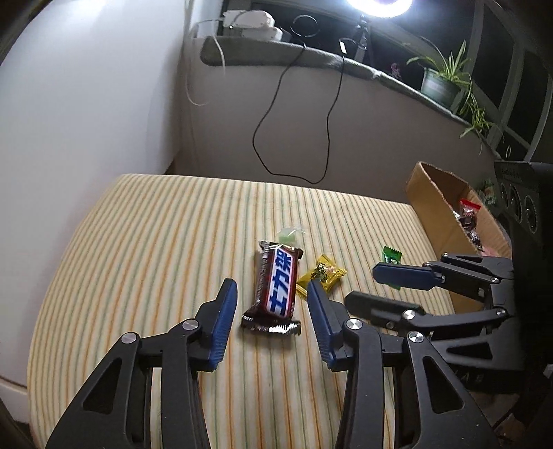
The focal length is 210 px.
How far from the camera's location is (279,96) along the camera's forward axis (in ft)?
1.418

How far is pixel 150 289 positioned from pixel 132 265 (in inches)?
1.19

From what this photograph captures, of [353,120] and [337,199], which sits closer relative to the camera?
[337,199]

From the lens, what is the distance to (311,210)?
0.237 meters

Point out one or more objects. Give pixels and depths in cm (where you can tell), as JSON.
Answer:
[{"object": "hanging black cable", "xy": [327, 118]}, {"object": "striped cushion", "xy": [138, 259], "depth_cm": 15.7}, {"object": "potted plant", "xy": [444, 80]}, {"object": "small pale green candy", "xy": [288, 235], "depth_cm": 18.9}, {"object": "brown chocolate bar", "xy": [276, 288], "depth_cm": 14.7}, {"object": "cardboard box", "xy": [449, 213], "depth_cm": 20.2}]

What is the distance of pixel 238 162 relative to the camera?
1.833 feet

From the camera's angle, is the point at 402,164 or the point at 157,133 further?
the point at 402,164

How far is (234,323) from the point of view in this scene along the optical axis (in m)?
0.140

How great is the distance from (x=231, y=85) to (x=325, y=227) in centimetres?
41.5

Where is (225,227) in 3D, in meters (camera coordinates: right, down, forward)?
(-0.045, -0.002, 0.199)

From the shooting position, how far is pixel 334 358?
0.063m

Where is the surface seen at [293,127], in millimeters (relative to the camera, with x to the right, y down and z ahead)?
(53, -257, 490)

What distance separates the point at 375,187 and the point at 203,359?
703 mm

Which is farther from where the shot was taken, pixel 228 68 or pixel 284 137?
pixel 284 137

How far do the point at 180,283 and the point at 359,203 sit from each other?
0.235 m

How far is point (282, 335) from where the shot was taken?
140 mm

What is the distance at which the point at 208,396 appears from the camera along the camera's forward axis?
3.93 inches

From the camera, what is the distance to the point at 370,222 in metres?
0.244
